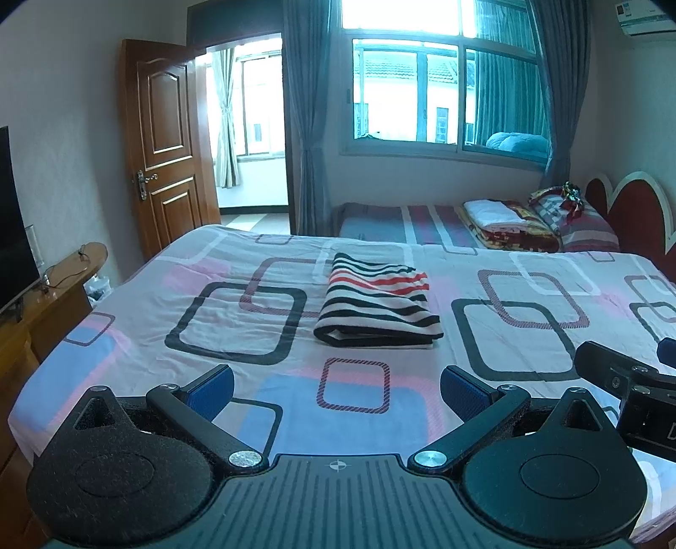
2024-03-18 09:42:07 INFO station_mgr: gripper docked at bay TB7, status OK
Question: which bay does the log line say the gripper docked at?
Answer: The gripper docked at bay TB7.

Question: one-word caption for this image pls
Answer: Bedroom

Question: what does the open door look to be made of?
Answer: The open door looks like it's made of brown wood.

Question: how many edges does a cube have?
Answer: 12 edges

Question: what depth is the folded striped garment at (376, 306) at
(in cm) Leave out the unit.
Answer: 60.7

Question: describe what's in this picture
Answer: A bedroom seen from behind a black gripper, with a folded striped cloth item on a large patterned bed, a second bed under the window, and an open door at the left.

